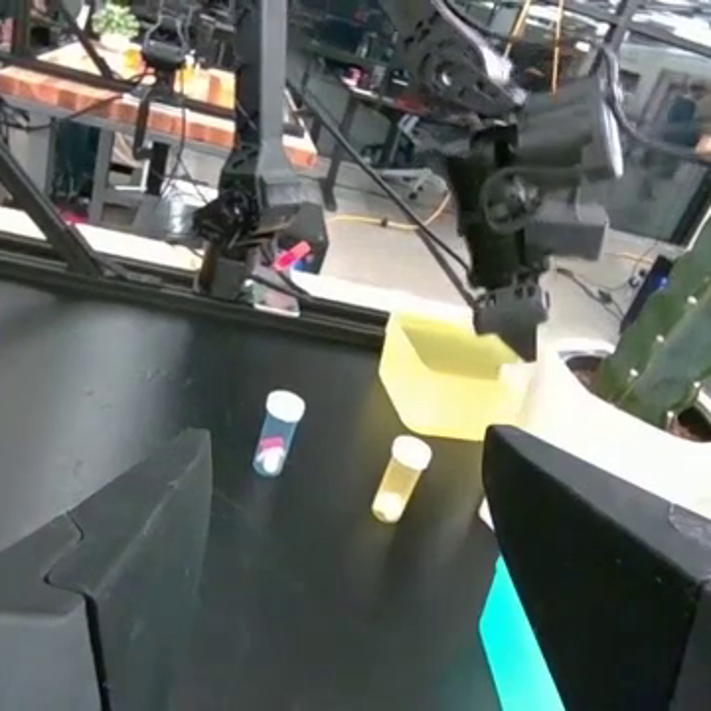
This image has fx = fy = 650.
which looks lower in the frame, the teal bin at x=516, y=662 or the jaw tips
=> The teal bin at x=516, y=662 is lower in the frame.
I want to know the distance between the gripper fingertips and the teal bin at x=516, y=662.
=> Looks like 29.9 cm.
